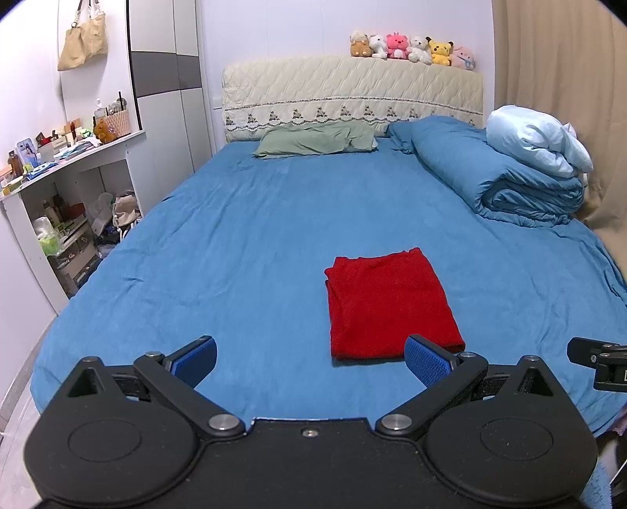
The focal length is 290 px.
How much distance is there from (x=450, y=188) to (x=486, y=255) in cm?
44.7

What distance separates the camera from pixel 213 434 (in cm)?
5.7

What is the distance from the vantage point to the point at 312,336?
0.489 m

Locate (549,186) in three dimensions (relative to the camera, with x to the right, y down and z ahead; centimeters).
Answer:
(75.3, -28.0, 66.8)

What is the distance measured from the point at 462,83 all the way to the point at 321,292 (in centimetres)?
179.8

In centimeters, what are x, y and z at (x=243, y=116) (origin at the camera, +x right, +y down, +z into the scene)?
(-45.7, -106.7, 173.3)

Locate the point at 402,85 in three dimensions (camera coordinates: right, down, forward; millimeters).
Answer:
(573, -1193, 1502)

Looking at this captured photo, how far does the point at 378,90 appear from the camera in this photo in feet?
5.064

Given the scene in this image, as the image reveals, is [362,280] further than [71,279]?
No

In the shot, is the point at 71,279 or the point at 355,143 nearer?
the point at 71,279

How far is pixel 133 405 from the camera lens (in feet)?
0.199

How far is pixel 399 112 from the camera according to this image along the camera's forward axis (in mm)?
1601

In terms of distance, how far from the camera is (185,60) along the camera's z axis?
1.322 meters

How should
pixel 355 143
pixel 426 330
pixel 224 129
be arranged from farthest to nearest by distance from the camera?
1. pixel 224 129
2. pixel 355 143
3. pixel 426 330

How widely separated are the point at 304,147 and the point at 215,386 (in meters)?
1.320

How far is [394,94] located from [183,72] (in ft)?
4.328

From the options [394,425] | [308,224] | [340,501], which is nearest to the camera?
[340,501]

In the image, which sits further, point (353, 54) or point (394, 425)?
point (353, 54)

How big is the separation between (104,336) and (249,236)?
1.500 feet

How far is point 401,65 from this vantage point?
4.683 feet

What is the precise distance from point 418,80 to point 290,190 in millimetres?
1258

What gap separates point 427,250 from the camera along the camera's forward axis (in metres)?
0.682

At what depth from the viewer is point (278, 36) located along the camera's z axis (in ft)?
4.692
